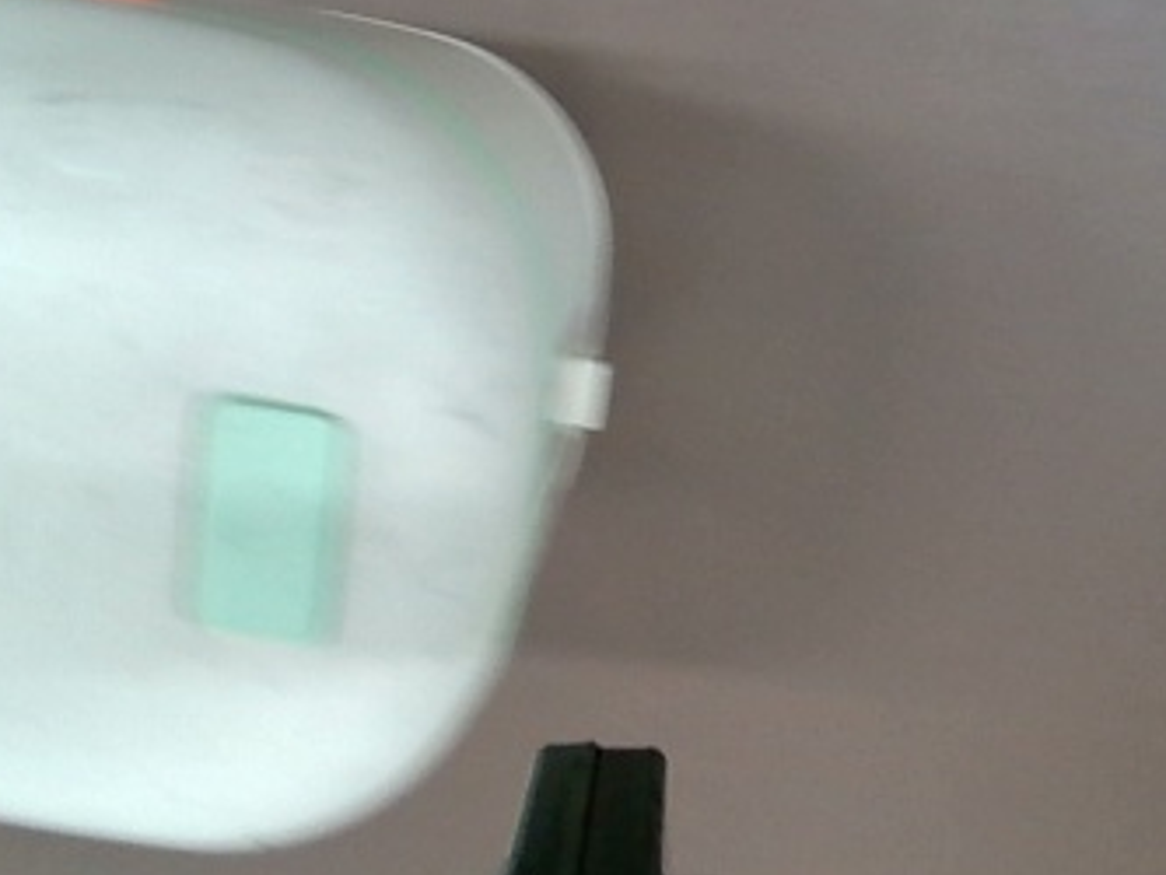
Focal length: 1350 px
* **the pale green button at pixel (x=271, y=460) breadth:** 26 millimetres
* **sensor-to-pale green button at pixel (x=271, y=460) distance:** 242 millimetres
